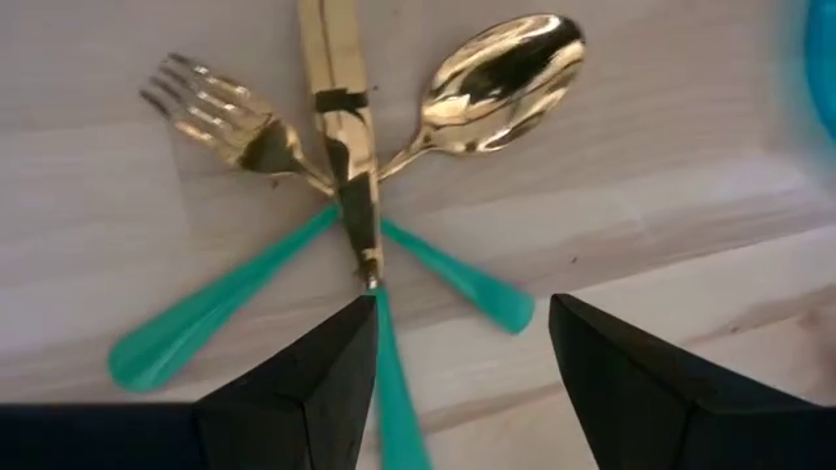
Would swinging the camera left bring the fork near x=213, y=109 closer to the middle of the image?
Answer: Yes
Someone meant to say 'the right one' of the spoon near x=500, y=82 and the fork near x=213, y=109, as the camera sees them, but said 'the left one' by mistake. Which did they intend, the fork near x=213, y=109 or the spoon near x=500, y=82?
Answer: The spoon
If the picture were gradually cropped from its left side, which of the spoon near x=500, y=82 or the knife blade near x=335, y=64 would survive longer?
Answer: The spoon
